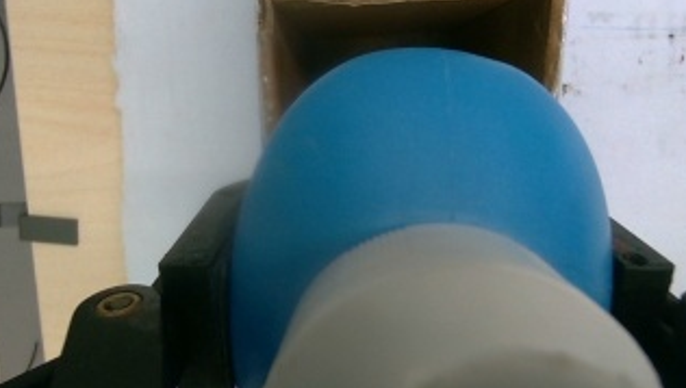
Compare the surface at <96, 3> with the surface at <331, 24>: which one is closer to the camera?

the surface at <331, 24>

Compare the surface at <661, 287> with the surface at <135, 37>: which one is closer to the camera?

the surface at <661, 287>

Compare the surface at <545, 1> with the surface at <24, 102>: which one is closer to the camera?

the surface at <545, 1>

Can you tell how far the surface at <402, 31> is from the camera?

about 10.8 inches

